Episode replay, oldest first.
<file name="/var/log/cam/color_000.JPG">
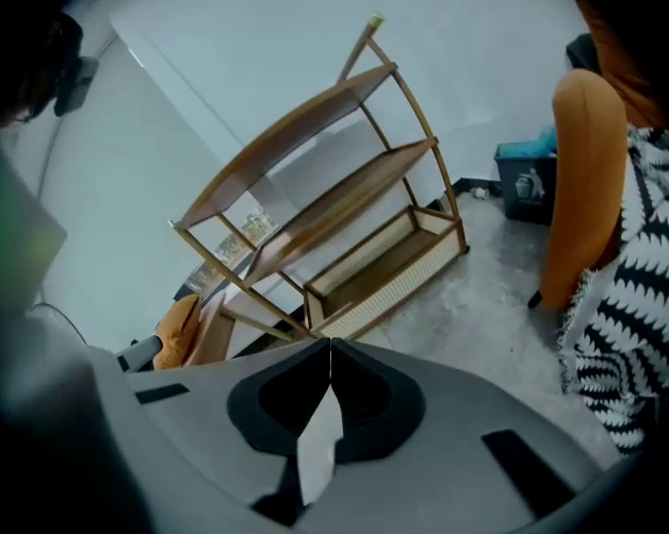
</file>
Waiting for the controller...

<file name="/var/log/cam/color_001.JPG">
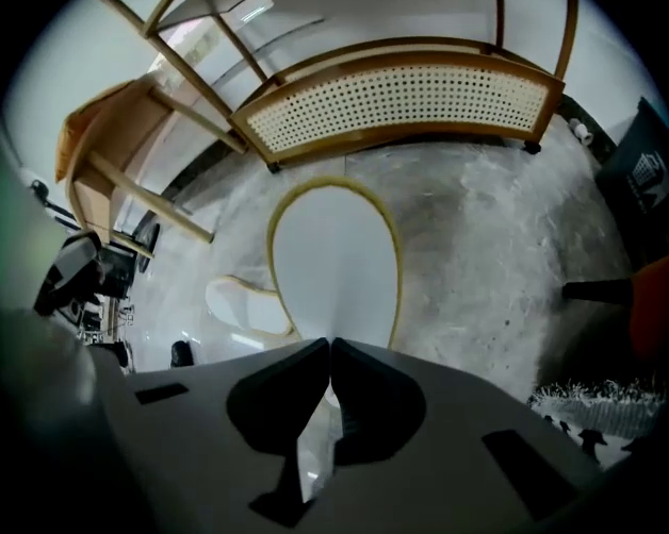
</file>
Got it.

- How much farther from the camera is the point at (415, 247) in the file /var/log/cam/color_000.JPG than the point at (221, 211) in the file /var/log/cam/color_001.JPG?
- 174 millimetres.
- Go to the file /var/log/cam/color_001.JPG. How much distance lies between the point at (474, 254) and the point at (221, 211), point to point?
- 693 millimetres.
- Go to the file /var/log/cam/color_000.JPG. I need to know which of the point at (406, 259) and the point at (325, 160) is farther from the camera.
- The point at (406, 259).
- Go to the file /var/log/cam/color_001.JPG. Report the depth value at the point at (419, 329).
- 210 millimetres.
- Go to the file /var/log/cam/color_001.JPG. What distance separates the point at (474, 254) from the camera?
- 212 millimetres.
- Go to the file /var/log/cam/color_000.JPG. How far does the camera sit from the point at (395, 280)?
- 476 millimetres.
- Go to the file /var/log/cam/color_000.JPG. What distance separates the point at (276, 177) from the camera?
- 509 millimetres.
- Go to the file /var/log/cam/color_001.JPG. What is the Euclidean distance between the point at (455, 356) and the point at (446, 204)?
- 247 millimetres.
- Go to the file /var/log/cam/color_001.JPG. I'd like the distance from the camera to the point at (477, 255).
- 210 millimetres.
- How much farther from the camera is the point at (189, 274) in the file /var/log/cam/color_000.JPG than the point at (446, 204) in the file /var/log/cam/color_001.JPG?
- 478 millimetres.
